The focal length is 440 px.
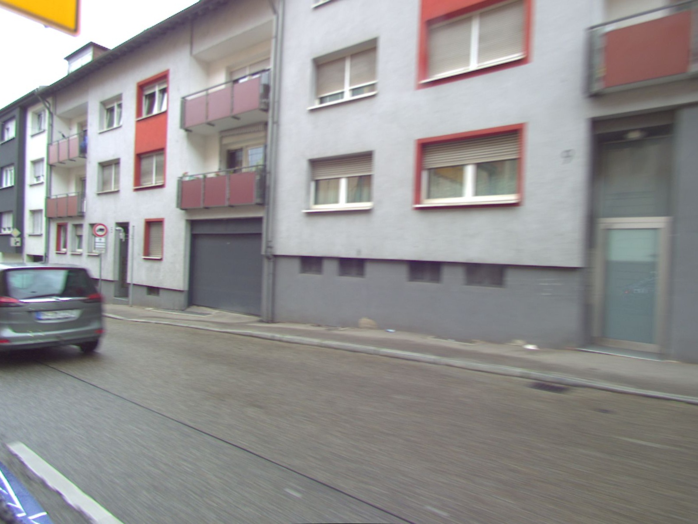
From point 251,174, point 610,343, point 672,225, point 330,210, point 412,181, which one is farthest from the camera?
point 251,174

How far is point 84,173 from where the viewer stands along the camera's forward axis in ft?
75.5

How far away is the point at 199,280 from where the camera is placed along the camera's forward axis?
1553cm

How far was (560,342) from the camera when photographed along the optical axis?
8.00m

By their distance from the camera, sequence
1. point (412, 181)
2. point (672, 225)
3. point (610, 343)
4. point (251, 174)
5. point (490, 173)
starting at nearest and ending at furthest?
point (672, 225), point (610, 343), point (490, 173), point (412, 181), point (251, 174)

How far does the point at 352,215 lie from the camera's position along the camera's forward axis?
11.0 m

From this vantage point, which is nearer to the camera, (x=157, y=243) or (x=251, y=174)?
(x=251, y=174)

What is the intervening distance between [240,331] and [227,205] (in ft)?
14.6

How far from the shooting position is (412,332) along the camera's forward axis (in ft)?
32.6

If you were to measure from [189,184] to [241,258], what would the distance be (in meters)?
3.28

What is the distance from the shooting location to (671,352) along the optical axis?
7.47 metres

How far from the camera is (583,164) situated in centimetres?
776

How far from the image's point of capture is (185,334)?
10976 mm

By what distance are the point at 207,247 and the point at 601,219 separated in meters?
12.1

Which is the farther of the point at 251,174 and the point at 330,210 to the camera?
the point at 251,174

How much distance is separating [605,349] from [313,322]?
6802mm

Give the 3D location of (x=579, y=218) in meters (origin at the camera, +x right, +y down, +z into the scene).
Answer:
(4.14, -0.77, 7.82)

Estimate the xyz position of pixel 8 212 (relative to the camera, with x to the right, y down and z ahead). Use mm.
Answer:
(-20948, -2962, 26679)

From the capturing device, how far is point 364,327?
10.8 metres

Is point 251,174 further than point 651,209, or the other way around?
point 251,174

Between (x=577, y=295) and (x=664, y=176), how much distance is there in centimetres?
253

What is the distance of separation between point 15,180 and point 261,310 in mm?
21887

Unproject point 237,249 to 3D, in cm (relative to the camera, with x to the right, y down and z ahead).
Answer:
(-368, -40, 1430)
